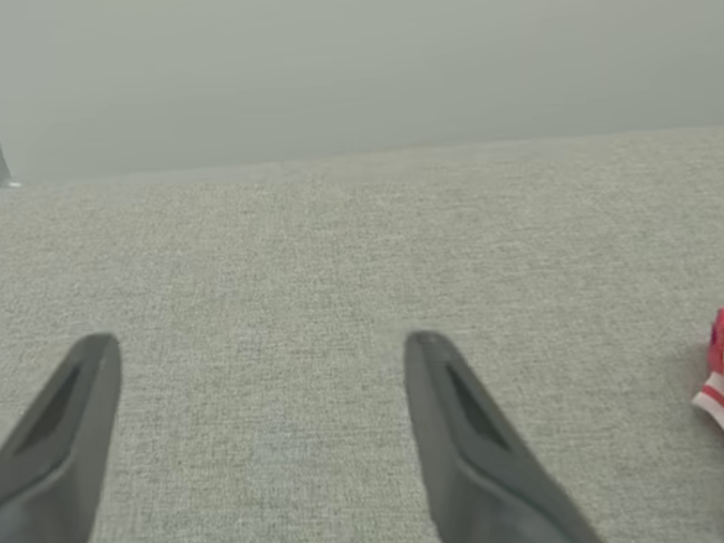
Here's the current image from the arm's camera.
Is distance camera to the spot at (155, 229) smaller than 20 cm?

No

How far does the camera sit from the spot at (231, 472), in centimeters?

About 23.0 cm

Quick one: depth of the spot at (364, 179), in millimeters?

About 410 mm

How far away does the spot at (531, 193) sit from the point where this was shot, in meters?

About 0.379 m

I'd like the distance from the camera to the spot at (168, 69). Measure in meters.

About 0.645 m

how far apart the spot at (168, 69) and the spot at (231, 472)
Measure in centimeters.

About 50.4 cm

